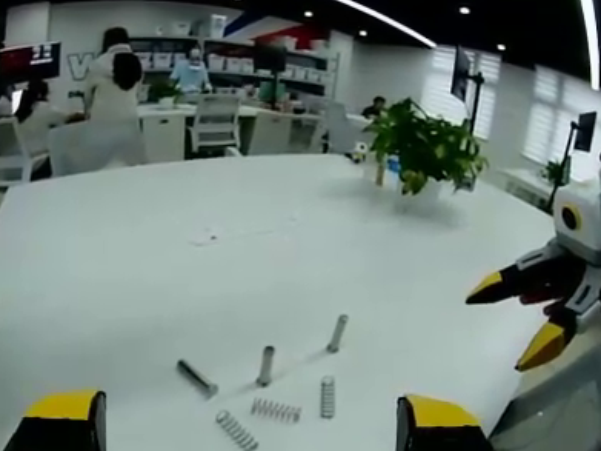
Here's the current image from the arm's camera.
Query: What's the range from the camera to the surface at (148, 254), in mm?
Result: It's 537 millimetres away.
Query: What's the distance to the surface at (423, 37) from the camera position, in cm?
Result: Depth: 536.5 centimetres.
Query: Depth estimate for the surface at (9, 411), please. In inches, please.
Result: Around 7.8 inches.
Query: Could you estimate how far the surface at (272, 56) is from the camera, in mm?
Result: The depth is 4028 millimetres.
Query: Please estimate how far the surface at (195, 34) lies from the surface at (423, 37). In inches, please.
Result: Just about 170.9 inches.
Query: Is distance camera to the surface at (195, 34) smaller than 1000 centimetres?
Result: yes
